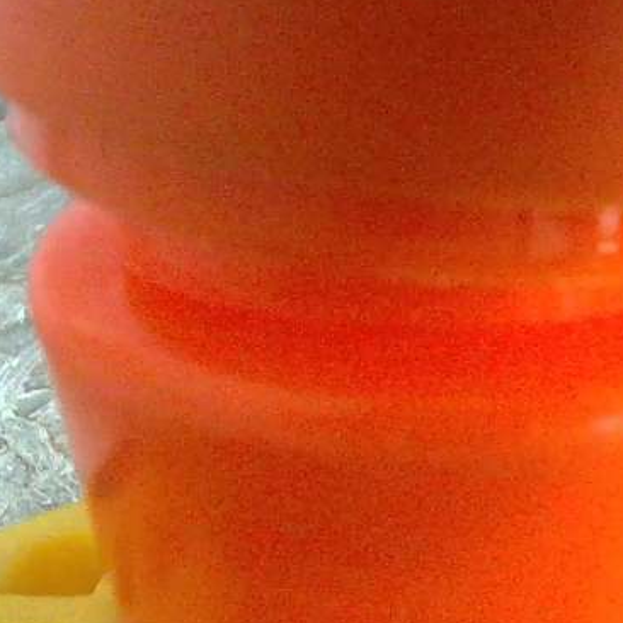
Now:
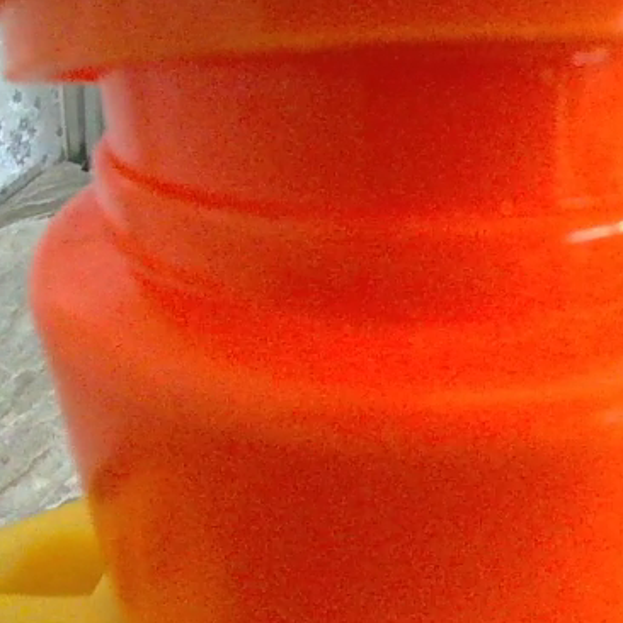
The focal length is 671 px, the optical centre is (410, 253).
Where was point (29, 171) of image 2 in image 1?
out of view
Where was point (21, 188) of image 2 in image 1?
out of view
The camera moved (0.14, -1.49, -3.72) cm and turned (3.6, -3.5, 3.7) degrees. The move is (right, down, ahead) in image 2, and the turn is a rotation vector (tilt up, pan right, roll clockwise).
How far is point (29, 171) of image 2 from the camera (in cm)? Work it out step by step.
In image 1: out of view, so can't triangulate
Estimated depth ≈ 65.0 cm
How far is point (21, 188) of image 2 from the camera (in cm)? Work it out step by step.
In image 1: out of view, so can't triangulate
Estimated depth ≈ 62.5 cm
